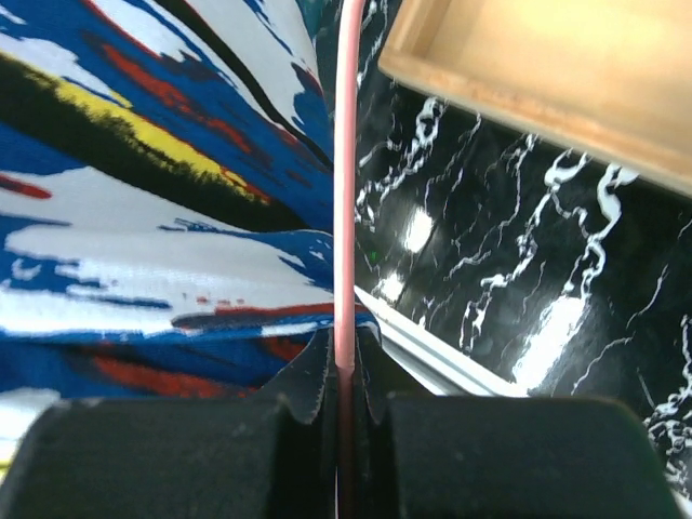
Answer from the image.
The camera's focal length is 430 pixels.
The 3D distance between the point at 479,285 and the point at 475,39 comes to 218 mm.
Looking through the camera, the point at 368,109 is about 434 mm away.
The camera is separated from the point at 471,248 by 388 mm.
Measured from the camera, the point at 475,39 is 369 mm away.
The range from the camera to the point at 479,285 is 386 mm.
The point at 503,355 lies at roughly 379 mm from the camera.
The depth of the point at 540,285 is 360 mm.
The camera is separated from the point at 477,334 by 390 mm.
